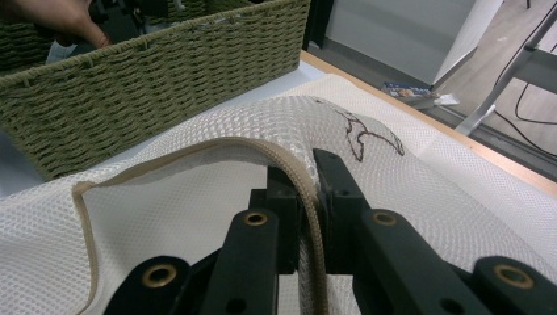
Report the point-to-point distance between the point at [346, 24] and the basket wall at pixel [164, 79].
~1.616 meters

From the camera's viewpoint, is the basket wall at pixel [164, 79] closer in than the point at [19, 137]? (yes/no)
No

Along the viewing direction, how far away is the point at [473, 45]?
~1.730 meters

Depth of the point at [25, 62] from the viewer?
~0.419 meters

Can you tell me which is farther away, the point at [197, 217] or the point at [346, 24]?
The point at [346, 24]

